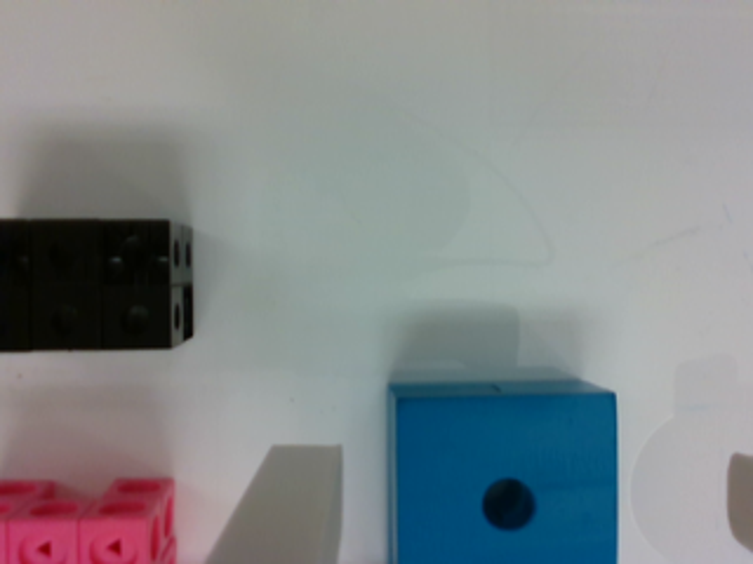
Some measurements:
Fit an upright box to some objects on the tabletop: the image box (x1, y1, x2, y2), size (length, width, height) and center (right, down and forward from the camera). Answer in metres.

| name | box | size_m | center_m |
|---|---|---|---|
| pink plastic block | [104, 477, 174, 550] | [0.026, 0.014, 0.018] | [-0.073, 0.072, 0.237] |

